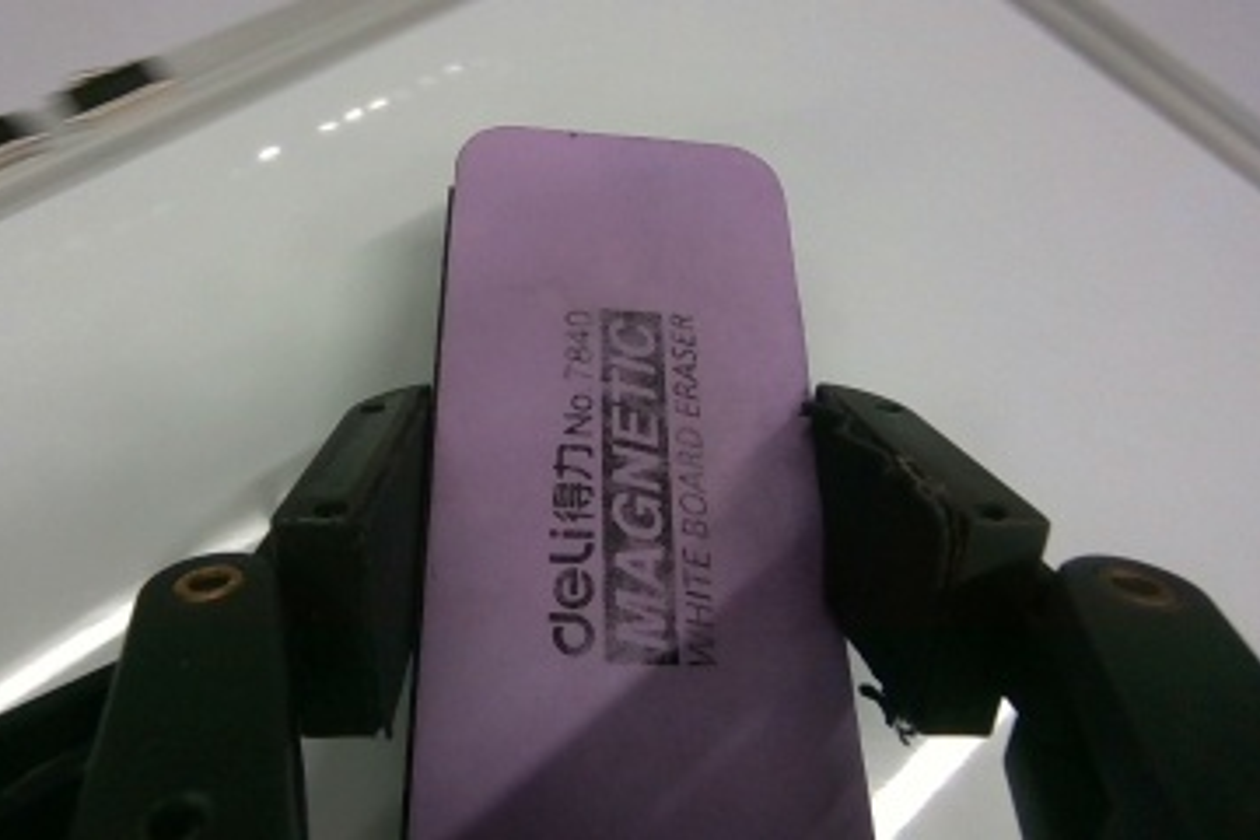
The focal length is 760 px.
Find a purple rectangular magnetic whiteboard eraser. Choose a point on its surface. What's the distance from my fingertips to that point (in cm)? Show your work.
Where the fingertips would meet: pixel (614, 471), depth ≈ 11.4 cm
Purple rectangular magnetic whiteboard eraser: pixel (635, 691), depth ≈ 7.7 cm
Forward = object depth - fingertip depth = 7.7 - 11.4 = -3.7 cm
Right of the fingertips ≈ -0.1 cm
Down from the fingertips ≈ 2.0 cm
Total distance = sqrt(forward^2 + right^2 + down^2) = sqrt((-3.7)^2 + (-0.1)^2 + 2.0^2) = 4.2 cm
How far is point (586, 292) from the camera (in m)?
0.096
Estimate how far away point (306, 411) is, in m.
0.125
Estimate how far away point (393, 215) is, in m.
0.143
